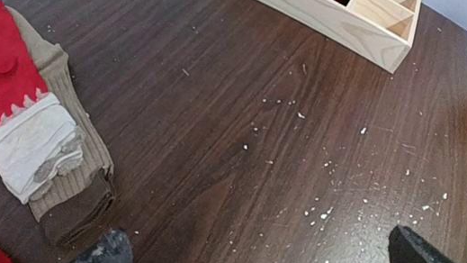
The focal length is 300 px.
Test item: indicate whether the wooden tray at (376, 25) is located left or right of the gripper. Right
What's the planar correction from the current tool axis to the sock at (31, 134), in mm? 193 millimetres left, 31 millimetres down
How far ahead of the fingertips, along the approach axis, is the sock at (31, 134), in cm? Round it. Approximately 11 centimetres
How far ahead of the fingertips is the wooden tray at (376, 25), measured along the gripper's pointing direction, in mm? Approximately 271 millimetres
